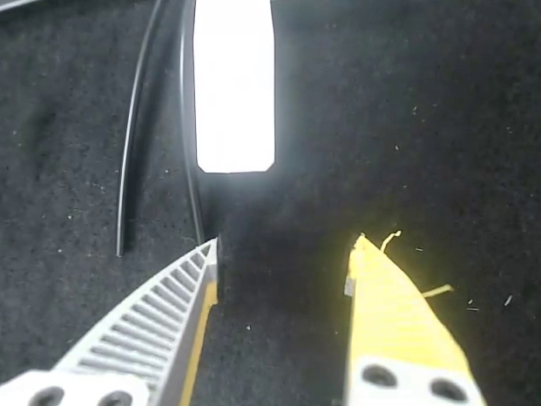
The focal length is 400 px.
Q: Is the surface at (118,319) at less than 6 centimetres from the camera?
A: No.
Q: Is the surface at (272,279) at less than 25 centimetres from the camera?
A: Yes.
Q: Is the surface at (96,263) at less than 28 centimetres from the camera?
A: Yes.
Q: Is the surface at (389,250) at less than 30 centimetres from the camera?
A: Yes.
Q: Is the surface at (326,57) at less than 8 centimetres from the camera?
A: No.
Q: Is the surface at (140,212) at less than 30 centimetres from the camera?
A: Yes.
